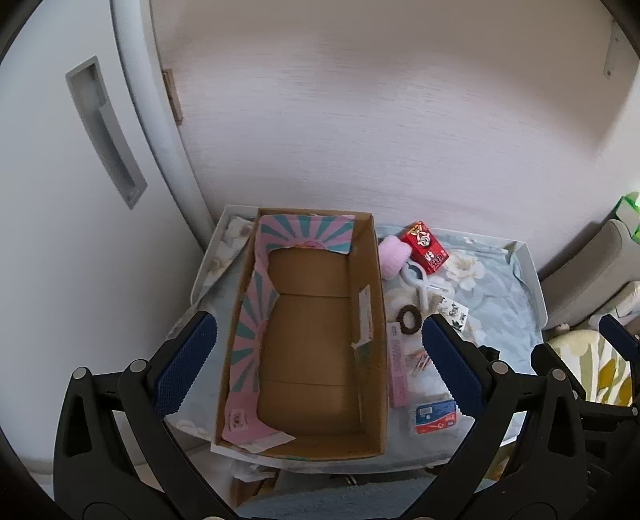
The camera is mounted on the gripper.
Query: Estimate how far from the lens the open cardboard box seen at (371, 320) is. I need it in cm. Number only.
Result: 28.2
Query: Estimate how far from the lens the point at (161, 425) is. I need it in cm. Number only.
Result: 4.5
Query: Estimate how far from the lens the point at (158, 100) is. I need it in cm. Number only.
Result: 22.1
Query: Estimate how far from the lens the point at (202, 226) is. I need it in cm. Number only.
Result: 41.6
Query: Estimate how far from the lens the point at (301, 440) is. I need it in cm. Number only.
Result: 24.9
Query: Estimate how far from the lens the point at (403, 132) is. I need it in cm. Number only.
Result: 28.3
